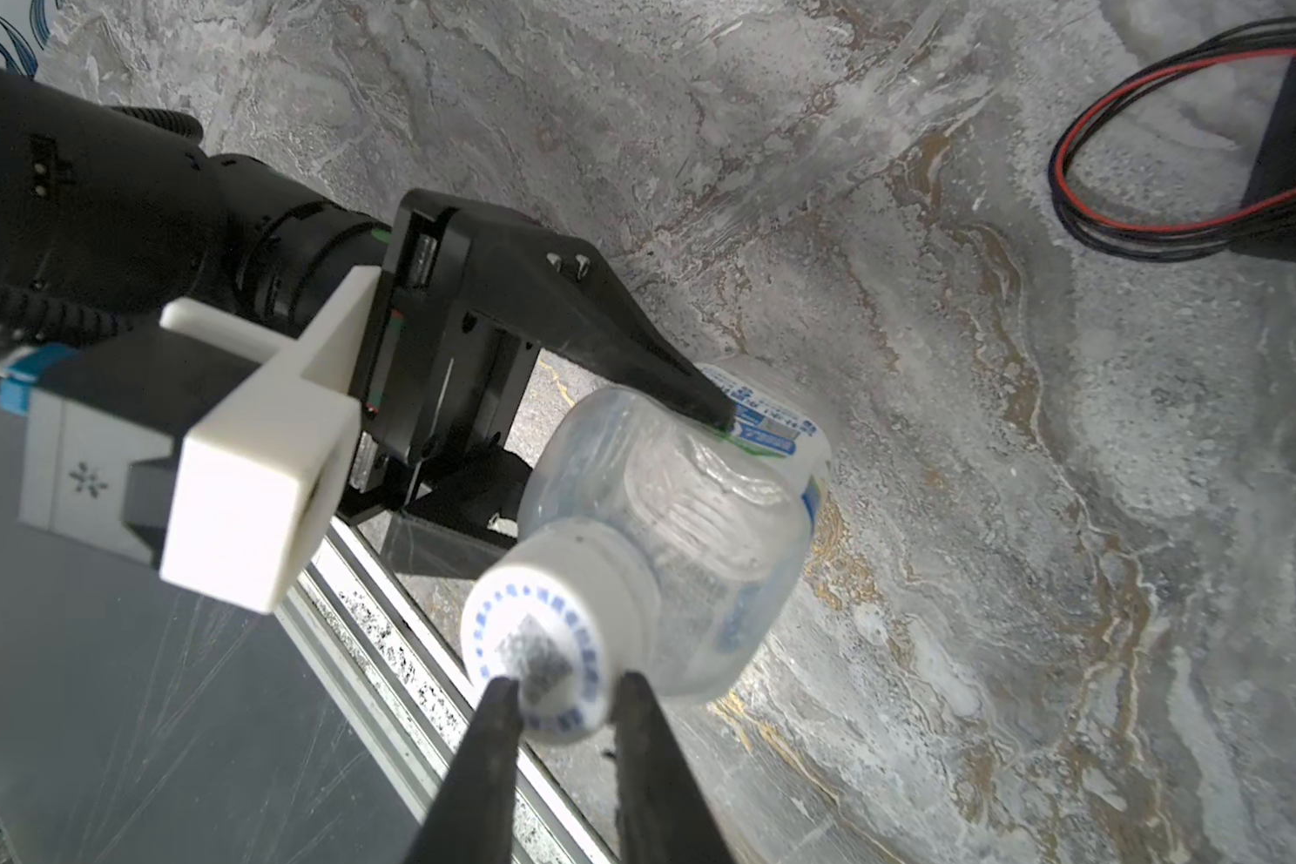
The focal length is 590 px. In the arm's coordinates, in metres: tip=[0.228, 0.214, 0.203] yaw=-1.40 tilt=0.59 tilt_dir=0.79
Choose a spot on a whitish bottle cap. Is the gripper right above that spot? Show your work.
Whitish bottle cap: at (556, 625)
Where the gripper would land: (573, 711)
Gap right in the picture ≈ -0.001 m
Gap up in the picture ≈ 0.014 m
Picture right, in the arm's axes = (cos(yaw), sin(yaw)) = (cos(-1.40), sin(-1.40)) = (0.170, -0.985)
Picture up, in the arm's axes = (-sin(yaw), cos(yaw)) = (0.985, 0.170)
Move = gap right × picture right + gap up × picture up = -0.001 × (0.170, -0.985) + 0.014 × (0.985, 0.170) = (0.014, 0.003) m
Target = tip + move = (0.228, 0.214) + (0.014, 0.003) = (0.242, 0.217) m
Length of the move = √(0.014² + 0.003²) = 0.014 m
Lined up (within 0.02 m)? 0.014 < 0.02, so yes
